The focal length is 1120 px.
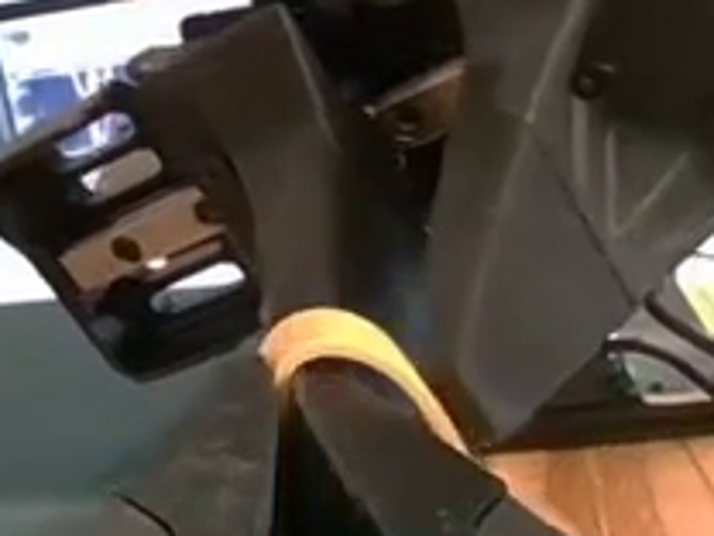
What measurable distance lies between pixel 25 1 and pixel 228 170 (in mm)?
3199

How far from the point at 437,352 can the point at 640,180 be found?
0.051 metres

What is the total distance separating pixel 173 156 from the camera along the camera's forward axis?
0.617 feet

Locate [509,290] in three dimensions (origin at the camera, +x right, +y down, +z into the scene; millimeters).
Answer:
(16, 2, 127)

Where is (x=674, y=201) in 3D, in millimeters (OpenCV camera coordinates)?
(42, -9, 158)

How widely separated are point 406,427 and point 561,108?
0.221 ft

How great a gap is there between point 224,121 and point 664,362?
483mm

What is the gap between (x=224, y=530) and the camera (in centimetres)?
6.9

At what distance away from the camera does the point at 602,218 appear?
0.478 feet

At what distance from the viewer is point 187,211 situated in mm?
197

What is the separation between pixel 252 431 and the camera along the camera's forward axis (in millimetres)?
85

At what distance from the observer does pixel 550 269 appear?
5.25 inches

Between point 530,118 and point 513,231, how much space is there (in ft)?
0.053

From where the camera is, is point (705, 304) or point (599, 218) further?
point (705, 304)

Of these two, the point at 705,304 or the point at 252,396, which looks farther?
the point at 705,304

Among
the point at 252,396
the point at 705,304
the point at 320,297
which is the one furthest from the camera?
the point at 705,304

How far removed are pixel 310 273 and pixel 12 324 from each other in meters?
0.462

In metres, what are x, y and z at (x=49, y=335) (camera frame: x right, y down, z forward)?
(-0.161, 0.035, 0.569)

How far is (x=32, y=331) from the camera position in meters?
0.569

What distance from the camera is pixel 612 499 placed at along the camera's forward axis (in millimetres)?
565

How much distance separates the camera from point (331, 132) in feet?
0.538

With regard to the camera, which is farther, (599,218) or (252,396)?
(599,218)

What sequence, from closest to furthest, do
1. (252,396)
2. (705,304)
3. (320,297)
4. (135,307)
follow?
(252,396) → (320,297) → (135,307) → (705,304)
